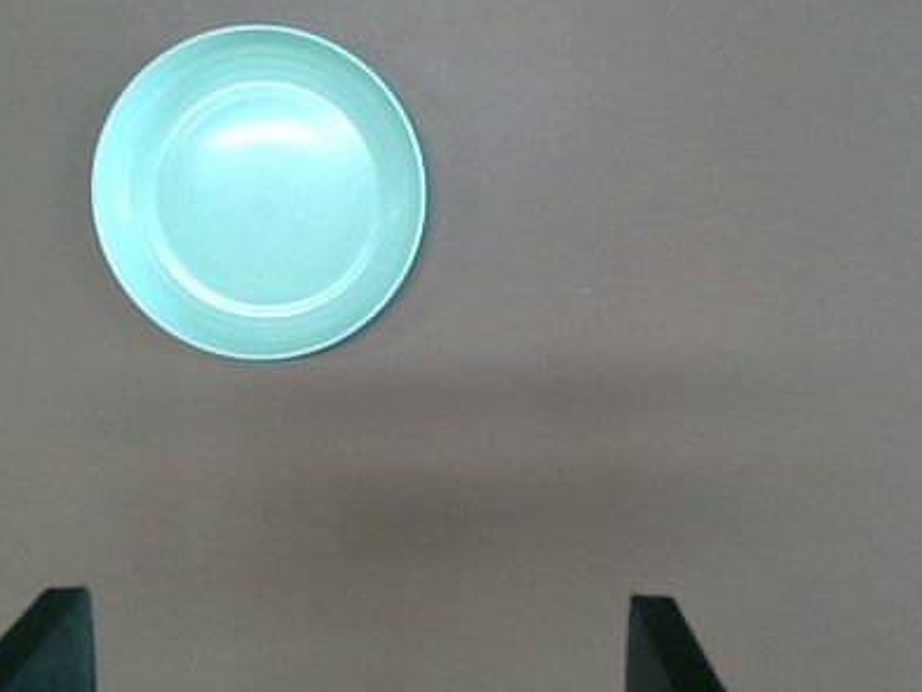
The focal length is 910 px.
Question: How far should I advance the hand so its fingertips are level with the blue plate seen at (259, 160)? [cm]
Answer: 40.8 centimeters

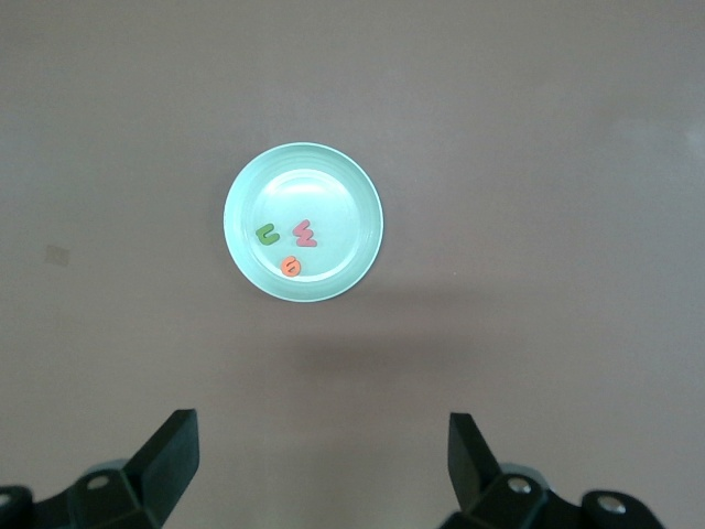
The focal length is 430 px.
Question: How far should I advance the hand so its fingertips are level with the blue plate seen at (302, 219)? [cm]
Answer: 39.9 centimeters

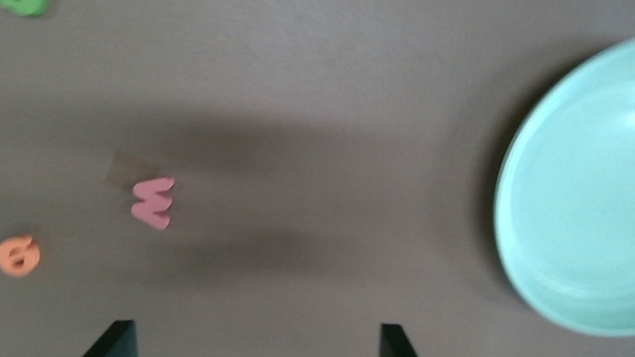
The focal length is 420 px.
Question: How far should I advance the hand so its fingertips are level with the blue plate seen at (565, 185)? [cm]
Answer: 12.2 centimeters

